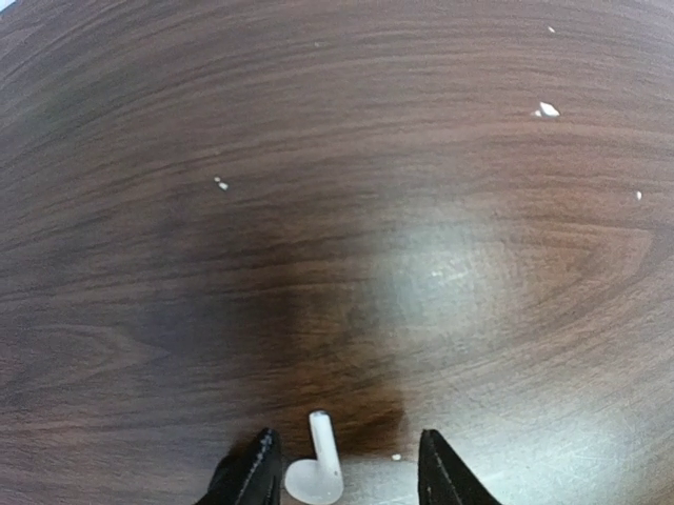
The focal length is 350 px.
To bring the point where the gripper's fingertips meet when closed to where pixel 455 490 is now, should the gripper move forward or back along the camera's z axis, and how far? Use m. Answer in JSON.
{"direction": "back", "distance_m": 0.032}

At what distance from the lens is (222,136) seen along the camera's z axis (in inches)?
4.58

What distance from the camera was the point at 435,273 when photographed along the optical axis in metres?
0.113

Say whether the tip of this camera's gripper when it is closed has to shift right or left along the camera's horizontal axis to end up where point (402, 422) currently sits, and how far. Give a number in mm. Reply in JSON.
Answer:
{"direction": "right", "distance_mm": 18}

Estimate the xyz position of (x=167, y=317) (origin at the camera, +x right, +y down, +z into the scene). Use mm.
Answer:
(-62, 19, 112)

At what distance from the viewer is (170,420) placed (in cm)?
10.9

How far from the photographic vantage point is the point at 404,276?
11.3cm

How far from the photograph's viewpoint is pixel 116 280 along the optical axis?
4.43 inches

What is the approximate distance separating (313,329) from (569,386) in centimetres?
9.7

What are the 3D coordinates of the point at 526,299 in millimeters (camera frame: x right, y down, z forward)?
(62, 12, 112)

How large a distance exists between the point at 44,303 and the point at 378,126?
153mm

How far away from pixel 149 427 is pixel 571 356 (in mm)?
159

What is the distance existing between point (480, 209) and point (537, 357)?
0.056 m

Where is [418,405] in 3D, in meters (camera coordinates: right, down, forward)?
(0.024, 0.047, 0.110)

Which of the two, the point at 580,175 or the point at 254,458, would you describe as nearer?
the point at 254,458

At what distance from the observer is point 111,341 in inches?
4.37

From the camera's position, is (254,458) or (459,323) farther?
(459,323)

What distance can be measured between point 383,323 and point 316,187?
0.049m

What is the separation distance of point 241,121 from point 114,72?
2.94 inches

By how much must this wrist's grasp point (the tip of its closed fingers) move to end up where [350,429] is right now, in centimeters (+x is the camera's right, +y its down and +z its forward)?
(0.0, 0.2, 1.6)

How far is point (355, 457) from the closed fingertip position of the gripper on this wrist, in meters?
0.020

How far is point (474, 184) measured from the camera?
115 millimetres

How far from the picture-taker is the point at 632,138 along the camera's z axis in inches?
4.59

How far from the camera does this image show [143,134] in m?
0.117

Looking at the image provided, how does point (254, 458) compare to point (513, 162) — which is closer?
point (254, 458)
